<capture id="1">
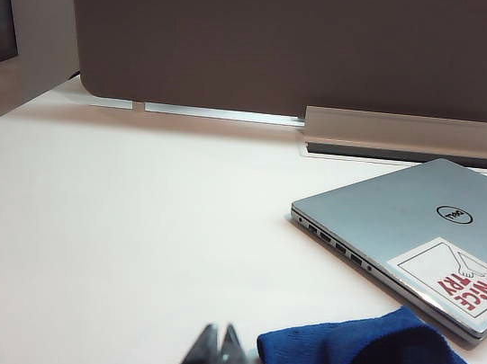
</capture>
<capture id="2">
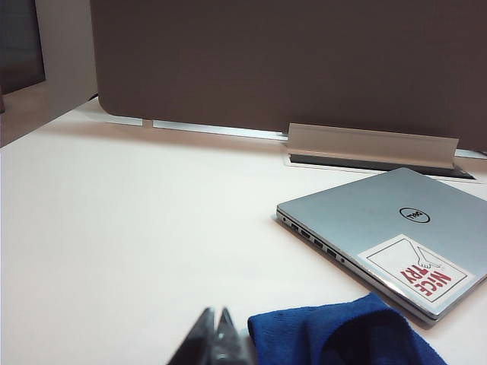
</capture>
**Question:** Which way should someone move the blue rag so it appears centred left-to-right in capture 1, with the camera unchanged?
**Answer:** Left

